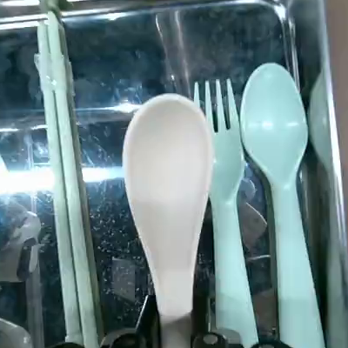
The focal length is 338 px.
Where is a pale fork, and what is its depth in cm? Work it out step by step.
Location: (224, 208)
Opposite edges: (217, 80), (237, 332)
Size in the image = sqrt((237 - 217)^2 + (332 - 80)^2) = 253 px
True size ≈ 12.6 cm
Depth = focal length * true size / size in the image = 338 * 12.6 / 253 = 16.8 cm
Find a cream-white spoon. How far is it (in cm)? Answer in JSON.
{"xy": [169, 191], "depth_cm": 14.0}
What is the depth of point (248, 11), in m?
0.176
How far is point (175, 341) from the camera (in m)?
0.140
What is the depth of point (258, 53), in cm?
17.5
